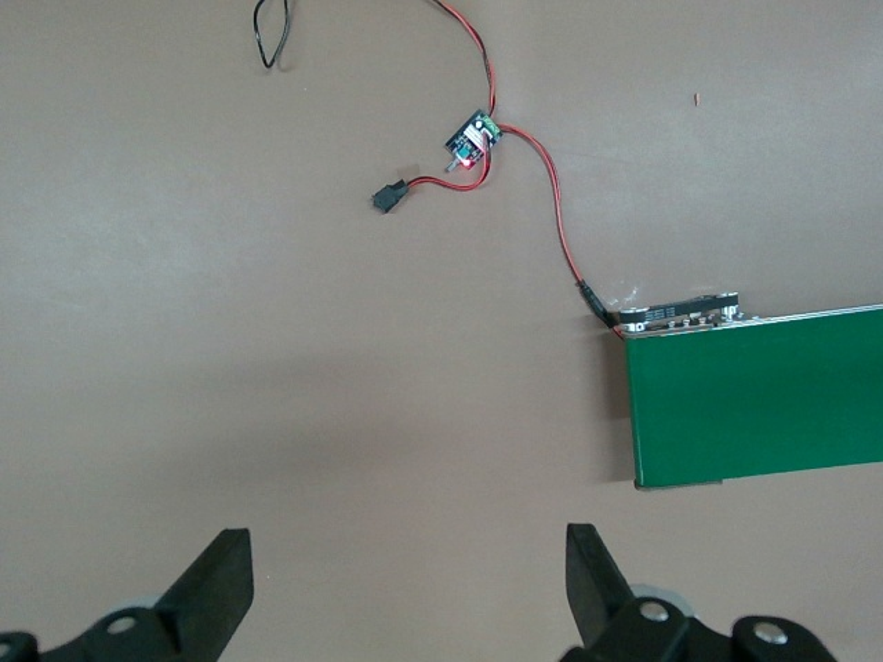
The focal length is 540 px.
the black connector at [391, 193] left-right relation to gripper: left
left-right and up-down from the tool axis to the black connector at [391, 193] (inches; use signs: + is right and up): -2, 7
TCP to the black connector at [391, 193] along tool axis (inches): 16
